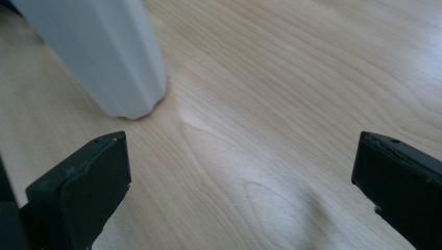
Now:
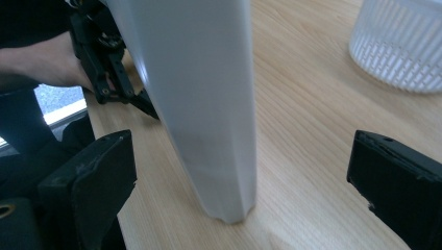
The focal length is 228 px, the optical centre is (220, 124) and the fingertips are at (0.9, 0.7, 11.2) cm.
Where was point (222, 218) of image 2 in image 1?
[124, 115]
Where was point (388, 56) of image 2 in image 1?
out of view
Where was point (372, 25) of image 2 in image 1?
out of view
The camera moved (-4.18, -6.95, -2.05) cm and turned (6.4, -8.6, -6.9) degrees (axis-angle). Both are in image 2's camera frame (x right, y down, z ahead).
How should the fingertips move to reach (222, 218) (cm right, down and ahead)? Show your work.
In image 1: (124, 115)
Lens distortion: small
With the camera's turn undone = (124, 115) rotated by (-6.4, 8.6, 6.9) degrees = (162, 131)
Disparity in y = 131 - 218 = -87 px
Pixels from centre = 131 - 124 = 7 px
Depth = (focal length · move down - pixels from centre · move ahead) / disparity = (228 · (-6.95) - 7 · (-2.05)) / (-87) = (-1584.6 - (-14.35)) / (-87) = -1570.25 / (-87) = 18.0 cm
Right of the camera = (x - centre x) · depth / focal length = (222 - 220) · 18.0 / 228 = 0.2 cm
Down from the camera = (y - centre y) · depth / focal length = (218 - 124) · 18.0 / 228 = 7.4 cm
From the fingertips = (right, down, depth) - fingertips = (0.2, 7.4, 18.0) - (0.9, 0.7, 11.2) = (-0.7, 6.7, 6.8) cm
Is that point where the fingertips would close? no
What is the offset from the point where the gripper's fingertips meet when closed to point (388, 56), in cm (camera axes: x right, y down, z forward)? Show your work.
In image 1: out of view, so can't triangulate
Depth by eye ≈ 22.8 cm
Right of the camera ≈ 17.0 cm
Down from the camera ≈ -6.9 cm
From the fingertips = (right, down, depth) - fingertips = (17.0, -6.9, 22.8) - (0.9, 0.7, 11.2) = (16.1, -7.6, 11.6) cm
Is that point where the fingertips would close? no
